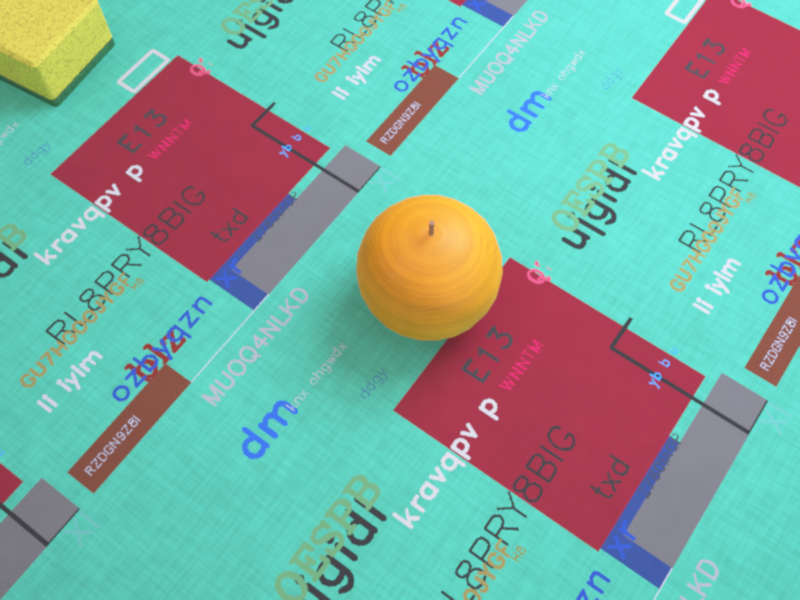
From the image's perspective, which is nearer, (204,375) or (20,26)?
(204,375)

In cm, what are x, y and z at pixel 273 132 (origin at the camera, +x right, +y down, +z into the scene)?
(-7.6, -10.0, 53.8)

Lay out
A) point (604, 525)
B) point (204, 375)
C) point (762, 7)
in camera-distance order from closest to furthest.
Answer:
point (604, 525) < point (204, 375) < point (762, 7)

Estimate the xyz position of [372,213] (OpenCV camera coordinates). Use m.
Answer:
(-0.016, -0.049, 0.513)

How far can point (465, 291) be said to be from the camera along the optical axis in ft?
1.405

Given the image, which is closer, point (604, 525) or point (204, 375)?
point (604, 525)

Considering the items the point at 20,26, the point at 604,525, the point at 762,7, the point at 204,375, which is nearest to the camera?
the point at 604,525

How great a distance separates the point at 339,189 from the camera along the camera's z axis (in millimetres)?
520

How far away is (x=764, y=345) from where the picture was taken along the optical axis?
47.7 cm

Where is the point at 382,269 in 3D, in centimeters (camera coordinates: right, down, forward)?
(-0.8, -1.5, 43.1)

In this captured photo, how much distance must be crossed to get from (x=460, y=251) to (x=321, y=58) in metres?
0.203

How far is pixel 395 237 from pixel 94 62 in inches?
10.01

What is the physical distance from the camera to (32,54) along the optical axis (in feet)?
1.690

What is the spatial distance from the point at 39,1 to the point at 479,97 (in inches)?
10.56

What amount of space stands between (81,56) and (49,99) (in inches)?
1.27

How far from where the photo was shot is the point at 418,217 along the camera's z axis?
43.4 centimetres

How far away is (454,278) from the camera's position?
0.425 m

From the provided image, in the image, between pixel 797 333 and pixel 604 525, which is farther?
pixel 797 333

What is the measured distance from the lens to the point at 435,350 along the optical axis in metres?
0.476

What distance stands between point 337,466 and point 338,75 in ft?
0.813

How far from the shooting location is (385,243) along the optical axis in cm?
43.2

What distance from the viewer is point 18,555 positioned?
429 millimetres

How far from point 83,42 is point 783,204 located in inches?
16.64
